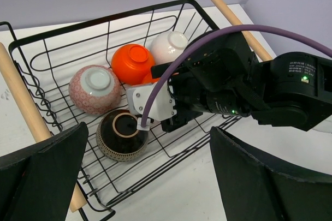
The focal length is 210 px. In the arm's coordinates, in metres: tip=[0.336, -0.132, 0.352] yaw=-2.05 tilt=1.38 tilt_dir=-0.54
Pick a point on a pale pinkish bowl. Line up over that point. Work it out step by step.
Pale pinkish bowl: pixel (94, 88)
Going straight down, the gripper lands at: (106, 186)
Gap right in the image: about -0.051 m
Gap up in the image: about 0.178 m
Image right, in the arm's axes = (cos(yaw), sin(yaw)) = (cos(-2.05), sin(-2.05)) = (-0.461, -0.887)
Image up, in the arm's axes = (-sin(yaw), cos(yaw)) = (0.887, -0.461)
Move = gap right * image right + gap up * image up = -0.051 * (-0.461, -0.887) + 0.178 * (0.887, -0.461) = (0.181, -0.037) m
New position = tip + move = (0.336, -0.132) + (0.181, -0.037) = (0.517, -0.169) m
Length of the move = sqrt(0.181^2 + (-0.037)^2) = 0.185 m
Lined up to begin with (within 0.02 m)? 0.185 >= 0.02, so no
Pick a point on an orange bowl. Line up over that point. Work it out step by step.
Orange bowl: pixel (131, 62)
Going straight down, the gripper lands at: (106, 186)
Gap right in the image: about 0.021 m
Gap up in the image: about 0.262 m
Image right, in the arm's axes = (cos(yaw), sin(yaw)) = (cos(-2.05), sin(-2.05)) = (-0.461, -0.887)
Image up, in the arm's axes = (-sin(yaw), cos(yaw)) = (0.887, -0.461)
Move = gap right * image right + gap up * image up = 0.021 * (-0.461, -0.887) + 0.262 * (0.887, -0.461) = (0.223, -0.139) m
New position = tip + move = (0.336, -0.132) + (0.223, -0.139) = (0.559, -0.271) m
Length of the move = sqrt(0.223^2 + (-0.139)^2) = 0.263 m
Lined up to begin with (within 0.02 m)? 0.263 >= 0.02, so no
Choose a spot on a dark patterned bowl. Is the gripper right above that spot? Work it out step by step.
Dark patterned bowl: pixel (122, 134)
Going straight down, the gripper lands at: (106, 186)
Gap right in the image: about 0.013 m
Gap up in the image: about 0.083 m
Image right, in the arm's axes = (cos(yaw), sin(yaw)) = (cos(-2.05), sin(-2.05)) = (-0.461, -0.887)
Image up, in the arm's axes = (-sin(yaw), cos(yaw)) = (0.887, -0.461)
Move = gap right * image right + gap up * image up = 0.013 * (-0.461, -0.887) + 0.083 * (0.887, -0.461) = (0.068, -0.050) m
New position = tip + move = (0.336, -0.132) + (0.068, -0.050) = (0.404, -0.182) m
Length of the move = sqrt(0.068^2 + (-0.050)^2) = 0.084 m
Lined up (within 0.02 m)? 0.084 >= 0.02, so no
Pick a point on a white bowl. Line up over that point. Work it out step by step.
White bowl: pixel (169, 45)
Going straight down, the gripper lands at: (106, 186)
Gap right in the image: about 0.109 m
Gap up in the image: about 0.330 m
Image right, in the arm's axes = (cos(yaw), sin(yaw)) = (cos(-2.05), sin(-2.05)) = (-0.461, -0.887)
Image up, in the arm's axes = (-sin(yaw), cos(yaw)) = (0.887, -0.461)
Move = gap right * image right + gap up * image up = 0.109 * (-0.461, -0.887) + 0.330 * (0.887, -0.461) = (0.242, -0.249) m
New position = tip + move = (0.336, -0.132) + (0.242, -0.249) = (0.578, -0.381) m
Length of the move = sqrt(0.242^2 + (-0.249)^2) = 0.347 m
Lined up to begin with (within 0.02 m)? 0.347 >= 0.02, so no
